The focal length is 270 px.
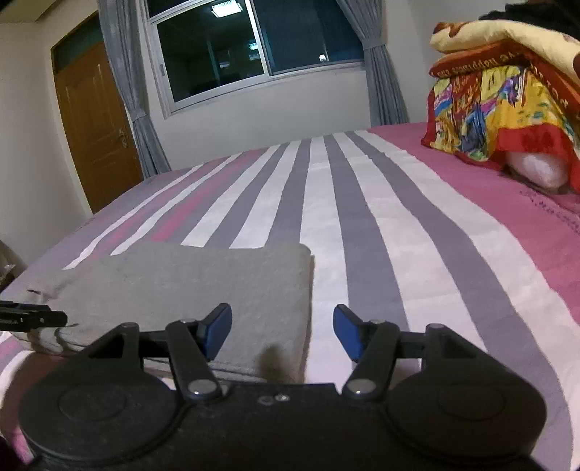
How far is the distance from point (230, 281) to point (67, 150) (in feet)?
9.190

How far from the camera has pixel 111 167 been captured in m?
1.970

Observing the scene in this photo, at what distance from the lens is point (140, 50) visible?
150.8cm

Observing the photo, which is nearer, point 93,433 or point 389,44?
point 93,433

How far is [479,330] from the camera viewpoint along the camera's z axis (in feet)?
0.524

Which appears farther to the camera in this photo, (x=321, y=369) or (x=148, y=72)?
(x=148, y=72)

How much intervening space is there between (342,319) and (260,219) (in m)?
0.338

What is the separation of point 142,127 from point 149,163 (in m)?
0.308

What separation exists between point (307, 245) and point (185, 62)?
7.107 feet

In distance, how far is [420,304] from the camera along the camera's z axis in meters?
0.202

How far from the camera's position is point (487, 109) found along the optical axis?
40.1cm

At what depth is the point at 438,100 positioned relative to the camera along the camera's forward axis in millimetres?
645

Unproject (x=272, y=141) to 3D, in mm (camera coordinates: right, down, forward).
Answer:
(-107, -806, 1920)

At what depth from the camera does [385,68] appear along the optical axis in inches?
59.04

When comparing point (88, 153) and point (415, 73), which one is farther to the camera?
point (88, 153)

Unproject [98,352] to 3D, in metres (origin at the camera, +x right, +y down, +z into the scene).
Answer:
(-0.060, 0.033, 0.066)

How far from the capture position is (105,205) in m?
2.143
